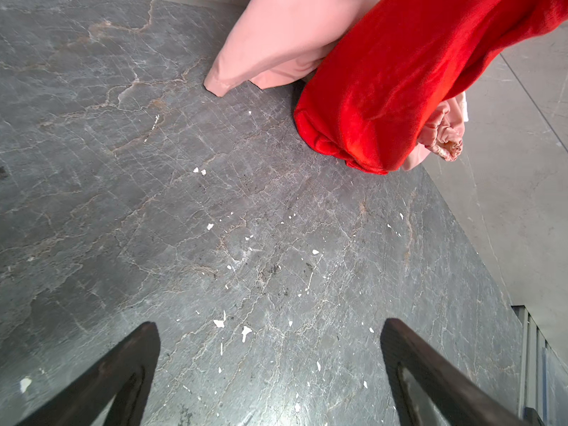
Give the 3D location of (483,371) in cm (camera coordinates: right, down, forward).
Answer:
(29.2, 21.8, 37.6)

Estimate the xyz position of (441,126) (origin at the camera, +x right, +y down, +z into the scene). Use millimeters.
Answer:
(185, -95, 287)

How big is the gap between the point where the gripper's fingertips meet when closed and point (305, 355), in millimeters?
151

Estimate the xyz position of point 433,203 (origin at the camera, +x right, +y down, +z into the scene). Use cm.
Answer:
(29.6, -1.8, 48.9)

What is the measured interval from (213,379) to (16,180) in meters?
0.186

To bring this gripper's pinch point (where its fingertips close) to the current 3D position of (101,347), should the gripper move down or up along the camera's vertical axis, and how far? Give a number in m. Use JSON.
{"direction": "down", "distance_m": 0.032}

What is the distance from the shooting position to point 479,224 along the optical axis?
21.66 inches

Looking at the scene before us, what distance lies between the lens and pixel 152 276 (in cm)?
17.5

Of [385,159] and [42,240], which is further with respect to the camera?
[385,159]

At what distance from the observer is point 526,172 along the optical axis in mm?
471

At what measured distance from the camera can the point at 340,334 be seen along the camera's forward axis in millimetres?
254

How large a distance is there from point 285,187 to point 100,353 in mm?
208

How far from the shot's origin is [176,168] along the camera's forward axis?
8.40 inches

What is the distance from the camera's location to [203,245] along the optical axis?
204 mm

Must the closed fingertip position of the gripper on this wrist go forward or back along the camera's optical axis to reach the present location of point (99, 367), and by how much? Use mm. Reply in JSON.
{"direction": "back", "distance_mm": 25}

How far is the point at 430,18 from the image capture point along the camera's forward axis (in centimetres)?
19.3

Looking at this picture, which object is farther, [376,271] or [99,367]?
[376,271]

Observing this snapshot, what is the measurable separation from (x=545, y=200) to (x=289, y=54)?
1.787 feet

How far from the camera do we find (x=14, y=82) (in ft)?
0.537

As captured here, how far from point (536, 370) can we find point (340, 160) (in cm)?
51.5

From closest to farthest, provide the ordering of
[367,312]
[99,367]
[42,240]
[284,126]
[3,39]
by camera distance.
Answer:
[99,367] → [42,240] → [3,39] → [367,312] → [284,126]

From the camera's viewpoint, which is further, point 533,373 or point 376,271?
point 533,373

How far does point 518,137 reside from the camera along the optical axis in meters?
0.462

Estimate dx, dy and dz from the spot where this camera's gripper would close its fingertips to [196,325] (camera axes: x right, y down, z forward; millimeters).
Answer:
(-62, 33, 85)

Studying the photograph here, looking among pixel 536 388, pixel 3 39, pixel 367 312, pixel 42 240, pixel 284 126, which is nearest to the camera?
pixel 42 240

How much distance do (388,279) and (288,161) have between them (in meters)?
0.198

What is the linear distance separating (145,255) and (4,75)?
0.531ft
